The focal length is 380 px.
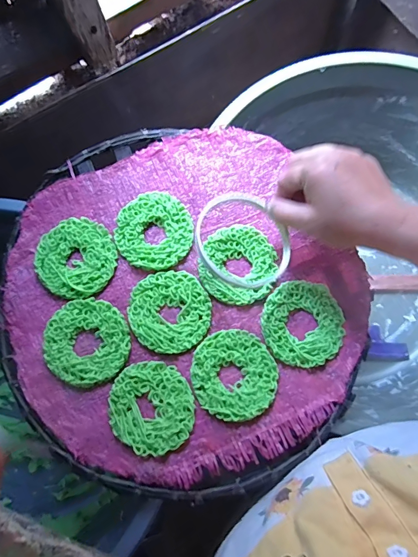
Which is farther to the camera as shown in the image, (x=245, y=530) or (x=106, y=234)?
(x=106, y=234)

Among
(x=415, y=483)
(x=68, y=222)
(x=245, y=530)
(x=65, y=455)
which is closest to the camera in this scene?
(x=415, y=483)

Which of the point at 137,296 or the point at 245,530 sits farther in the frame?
the point at 137,296

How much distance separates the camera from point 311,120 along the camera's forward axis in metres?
0.51

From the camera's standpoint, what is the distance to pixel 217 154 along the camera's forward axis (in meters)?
0.41

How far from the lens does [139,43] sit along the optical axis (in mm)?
605

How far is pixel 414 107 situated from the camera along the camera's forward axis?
0.47 meters

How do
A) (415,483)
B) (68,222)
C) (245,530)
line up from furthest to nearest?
(68,222), (245,530), (415,483)

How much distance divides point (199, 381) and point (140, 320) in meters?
0.08

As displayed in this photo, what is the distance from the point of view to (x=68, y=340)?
1.167 feet

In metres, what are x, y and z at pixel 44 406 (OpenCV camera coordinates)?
(-0.147, 0.115, 0.339)

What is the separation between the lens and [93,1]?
428 millimetres

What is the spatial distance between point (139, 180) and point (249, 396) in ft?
0.80

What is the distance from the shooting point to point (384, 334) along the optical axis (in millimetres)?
532

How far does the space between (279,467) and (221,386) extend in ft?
0.28

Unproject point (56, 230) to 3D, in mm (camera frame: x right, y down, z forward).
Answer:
(-152, -48, 377)

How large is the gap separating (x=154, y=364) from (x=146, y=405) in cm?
3.7

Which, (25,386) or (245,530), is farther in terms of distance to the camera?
(25,386)

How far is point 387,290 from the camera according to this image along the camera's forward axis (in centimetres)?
54.9

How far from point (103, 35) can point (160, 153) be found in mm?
195

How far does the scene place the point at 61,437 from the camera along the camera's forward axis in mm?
333

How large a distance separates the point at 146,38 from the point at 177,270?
44.5cm

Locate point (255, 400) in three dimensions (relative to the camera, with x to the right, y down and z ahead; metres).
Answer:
(0.042, 0.111, 0.343)
